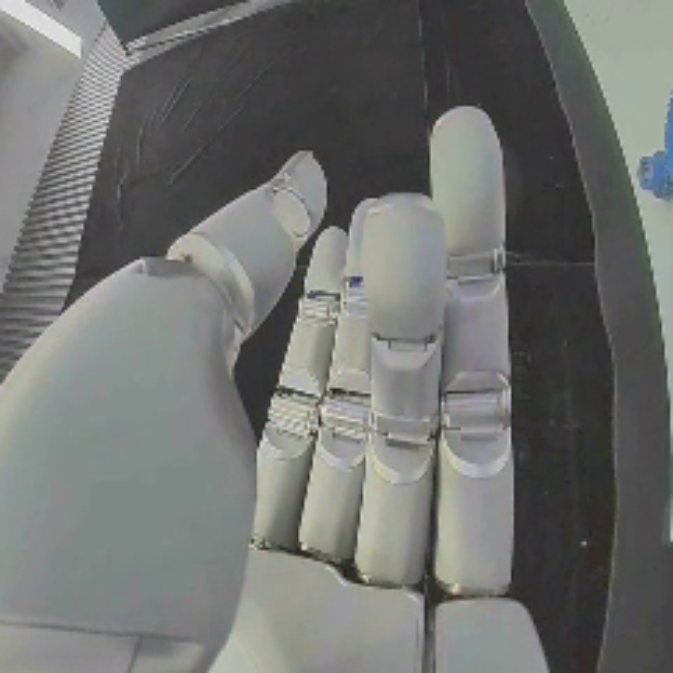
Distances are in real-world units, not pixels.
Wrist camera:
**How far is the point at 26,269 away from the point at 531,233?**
66.9 inches

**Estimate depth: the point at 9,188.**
52.7 inches

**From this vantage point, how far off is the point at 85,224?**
40.8 inches

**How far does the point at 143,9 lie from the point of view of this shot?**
41.8 inches

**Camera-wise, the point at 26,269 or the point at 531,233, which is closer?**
the point at 531,233

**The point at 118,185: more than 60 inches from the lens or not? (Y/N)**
N

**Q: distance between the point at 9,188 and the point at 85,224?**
35.0 inches

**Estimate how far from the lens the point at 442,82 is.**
36.3 inches

